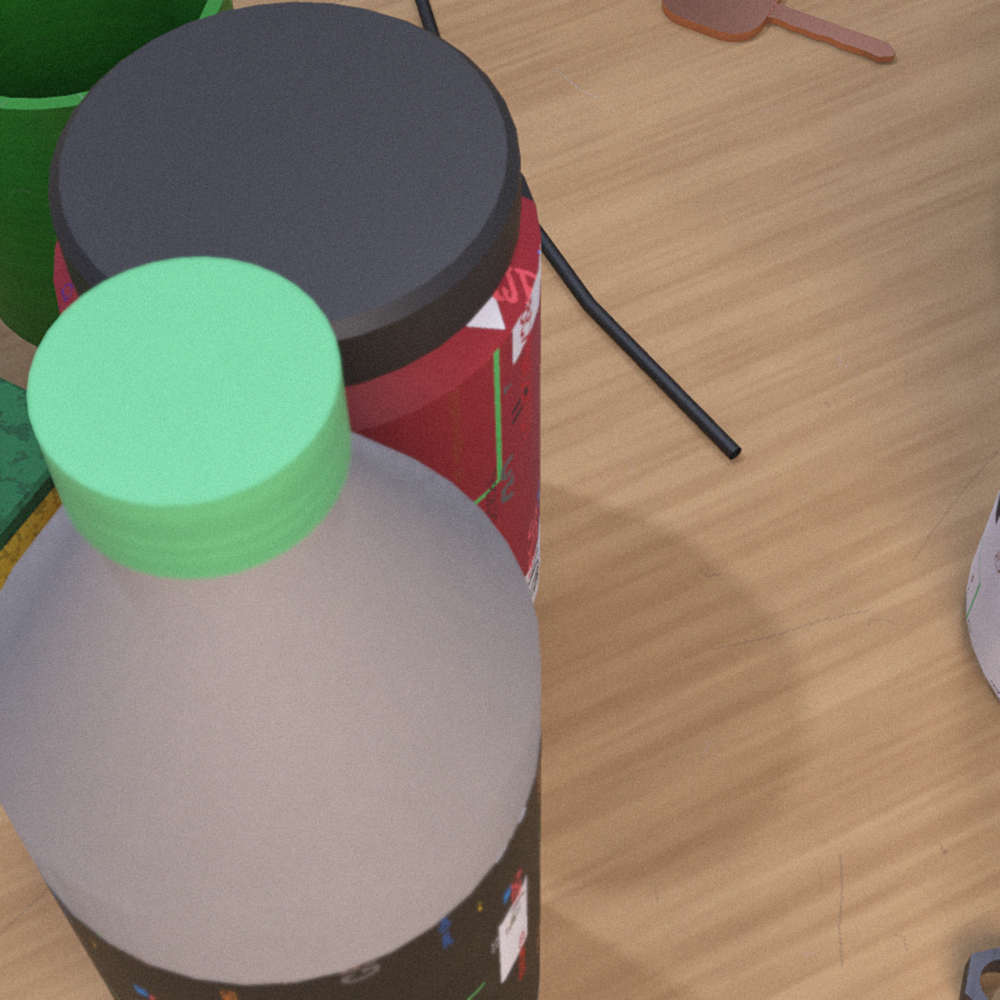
The distance from the camera to the surface at (x=320, y=558) comes out to 188 mm.
The straight-line distance between the surface at (x=320, y=558) and the bottle at pixel (x=263, y=669) is 13 mm.
The distance separating the surface at (x=900, y=594) and the surface at (x=358, y=888) is roughly 198 mm.
The depth offset of the surface at (x=801, y=842) relative to the surface at (x=119, y=230) is 77 mm.
